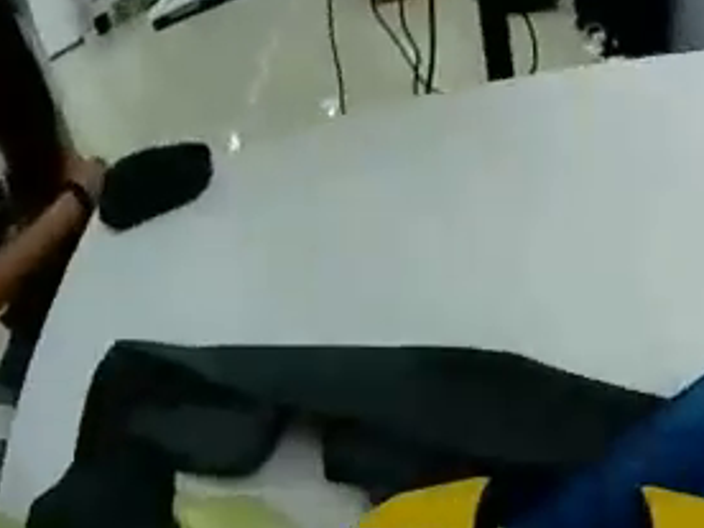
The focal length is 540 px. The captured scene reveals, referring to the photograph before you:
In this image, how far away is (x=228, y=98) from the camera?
283.6 cm

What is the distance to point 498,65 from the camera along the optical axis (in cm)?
60.9

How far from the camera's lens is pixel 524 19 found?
2.507 meters

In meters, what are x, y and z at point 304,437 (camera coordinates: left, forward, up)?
(0.021, 0.200, -0.065)

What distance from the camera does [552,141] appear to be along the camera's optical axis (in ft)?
0.984

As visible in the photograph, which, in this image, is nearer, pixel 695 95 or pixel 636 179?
pixel 636 179

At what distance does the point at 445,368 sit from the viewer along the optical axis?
0.185m

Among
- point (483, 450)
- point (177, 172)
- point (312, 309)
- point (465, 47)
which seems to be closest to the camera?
point (483, 450)

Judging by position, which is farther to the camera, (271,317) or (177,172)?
(177,172)

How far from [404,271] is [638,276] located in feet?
0.350

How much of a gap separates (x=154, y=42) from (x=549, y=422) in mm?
4940

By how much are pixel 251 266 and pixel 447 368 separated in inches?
5.51

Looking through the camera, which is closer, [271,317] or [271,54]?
[271,317]

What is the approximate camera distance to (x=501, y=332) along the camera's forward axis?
20.8 centimetres

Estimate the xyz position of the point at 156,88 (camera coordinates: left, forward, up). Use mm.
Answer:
(1398, 3357, 1110)

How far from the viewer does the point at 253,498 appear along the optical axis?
181 millimetres

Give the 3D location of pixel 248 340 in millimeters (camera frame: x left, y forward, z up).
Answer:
(50, 248, -35)

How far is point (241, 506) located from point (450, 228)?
163mm

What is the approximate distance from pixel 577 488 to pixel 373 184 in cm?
21.6

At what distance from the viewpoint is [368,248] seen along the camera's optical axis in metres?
0.271

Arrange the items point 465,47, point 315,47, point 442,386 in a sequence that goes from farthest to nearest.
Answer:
point 315,47
point 465,47
point 442,386

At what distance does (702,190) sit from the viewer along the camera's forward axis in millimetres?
232

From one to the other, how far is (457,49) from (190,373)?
262.6 cm
